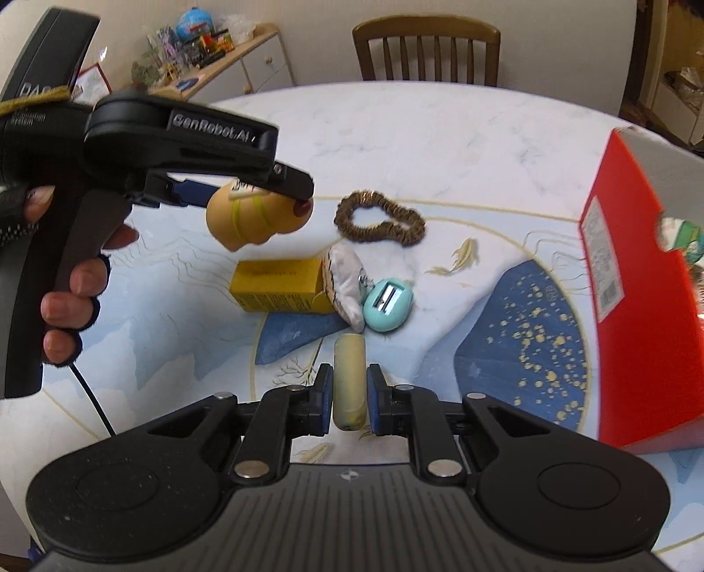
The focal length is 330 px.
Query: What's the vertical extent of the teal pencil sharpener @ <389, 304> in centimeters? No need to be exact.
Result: 2 centimetres
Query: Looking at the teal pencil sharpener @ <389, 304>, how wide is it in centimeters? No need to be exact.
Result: 3 centimetres
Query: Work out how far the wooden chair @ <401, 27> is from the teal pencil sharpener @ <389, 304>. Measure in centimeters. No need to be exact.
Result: 98 centimetres
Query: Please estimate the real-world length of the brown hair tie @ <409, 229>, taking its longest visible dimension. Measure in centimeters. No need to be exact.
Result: 8 centimetres
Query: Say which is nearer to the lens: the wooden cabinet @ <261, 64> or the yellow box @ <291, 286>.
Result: The yellow box
